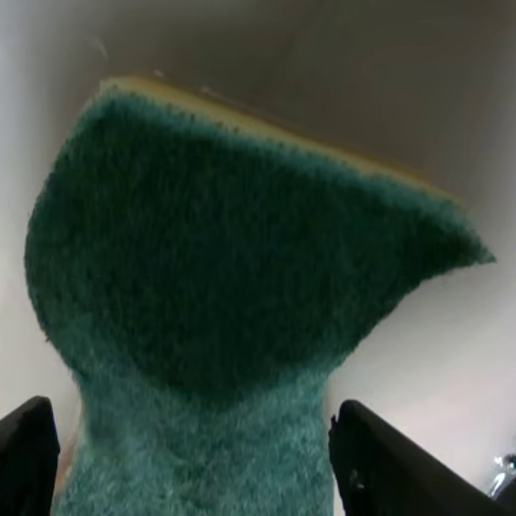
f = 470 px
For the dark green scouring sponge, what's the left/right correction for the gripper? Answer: Right by 7 millimetres
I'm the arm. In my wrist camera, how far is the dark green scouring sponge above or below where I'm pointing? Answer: Up by 43 millimetres
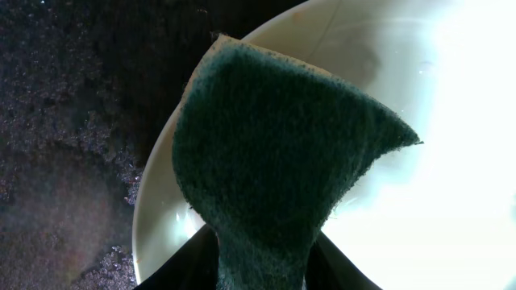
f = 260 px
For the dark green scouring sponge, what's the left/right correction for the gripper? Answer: Right by 7 millimetres
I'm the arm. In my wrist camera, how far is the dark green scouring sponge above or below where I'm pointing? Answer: Up by 44 millimetres
